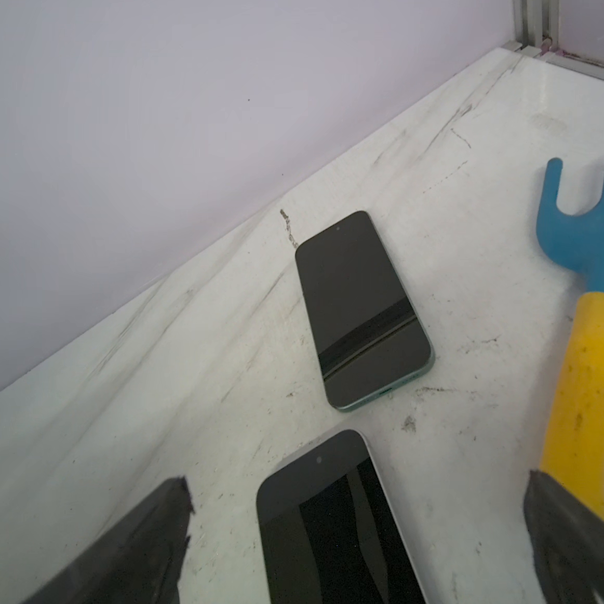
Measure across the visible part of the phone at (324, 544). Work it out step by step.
True span ≈ 7.1 cm
Opposite edges: (265, 568), (393, 518)
Span in the image = √((393 - 265)² + (568 - 518)²) = 137 px
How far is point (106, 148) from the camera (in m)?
0.326
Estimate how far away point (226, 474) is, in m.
0.224
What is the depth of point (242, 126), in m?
0.356
